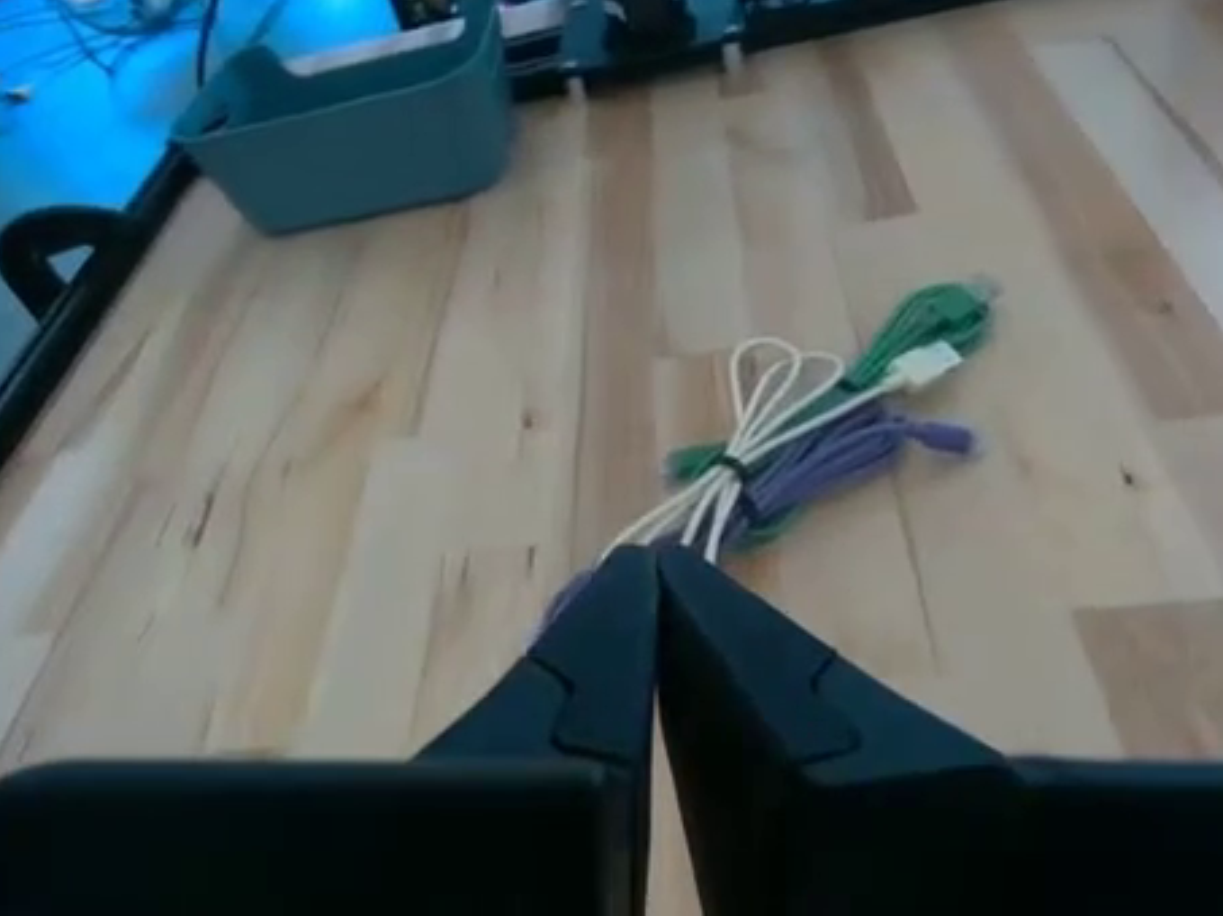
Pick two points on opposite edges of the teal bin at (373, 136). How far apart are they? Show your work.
Real size ≈ 20.1 cm
Edge pixels: (197, 164), (505, 83)
Apparent size = √((505 - 197)² + (164 - 83)²) = 318 px
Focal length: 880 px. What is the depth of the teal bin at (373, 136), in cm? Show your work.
Depth = focal length · real size / apparent size = 880 · 20.1 / 318 = 55.6 cm
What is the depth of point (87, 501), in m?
0.45
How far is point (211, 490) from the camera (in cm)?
42.8
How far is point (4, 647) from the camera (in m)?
0.39
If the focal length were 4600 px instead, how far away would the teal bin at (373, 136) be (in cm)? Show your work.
Depth = focal length · real size / apparent size = 4600 · 20.1 / 318 = 290.8 cm
